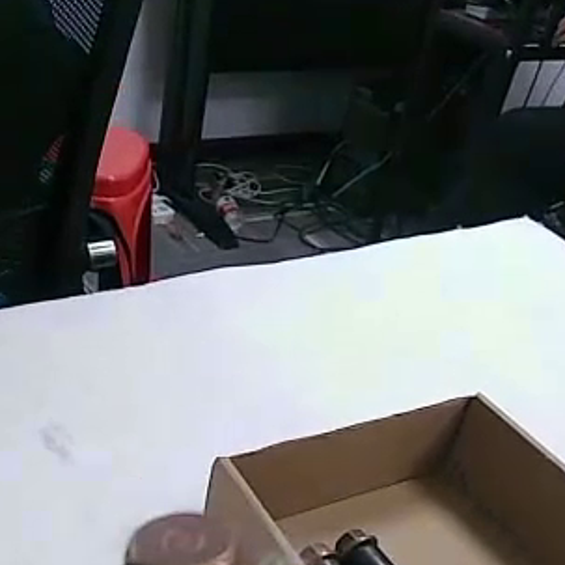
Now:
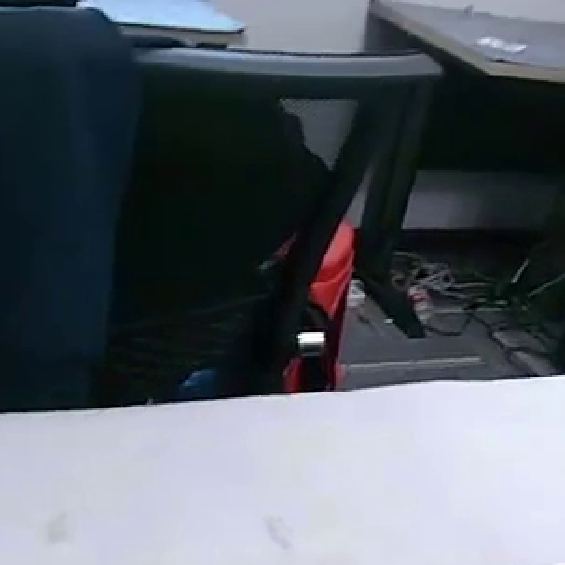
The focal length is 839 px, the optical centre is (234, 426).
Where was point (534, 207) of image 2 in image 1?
[331, 107]
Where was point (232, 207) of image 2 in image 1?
out of view
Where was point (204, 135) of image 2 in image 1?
out of view
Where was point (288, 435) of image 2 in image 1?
[63, 339]
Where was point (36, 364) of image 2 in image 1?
out of view
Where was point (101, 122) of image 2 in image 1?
out of view
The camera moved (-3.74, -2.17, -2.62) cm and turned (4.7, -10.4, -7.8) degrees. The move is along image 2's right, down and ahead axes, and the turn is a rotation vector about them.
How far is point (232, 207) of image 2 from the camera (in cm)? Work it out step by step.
In image 1: out of view, so can't triangulate
Depth ≈ 69.8 cm
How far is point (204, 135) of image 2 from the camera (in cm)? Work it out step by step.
In image 1: out of view, so can't triangulate
Depth ≈ 61.7 cm
